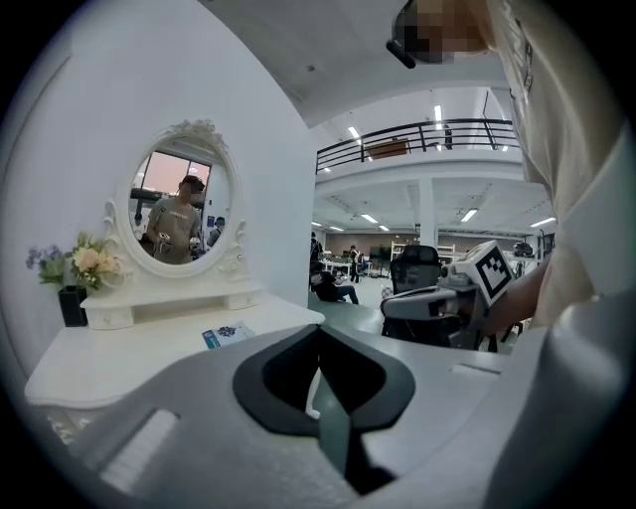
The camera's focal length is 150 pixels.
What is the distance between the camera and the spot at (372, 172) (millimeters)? 2848 mm
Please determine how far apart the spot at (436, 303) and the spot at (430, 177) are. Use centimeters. 302.3 cm
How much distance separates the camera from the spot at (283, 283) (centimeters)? 103.2 cm
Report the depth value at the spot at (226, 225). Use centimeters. 69.0 cm
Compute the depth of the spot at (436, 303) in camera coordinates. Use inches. 6.4 in
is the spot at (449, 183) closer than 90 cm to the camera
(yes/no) no
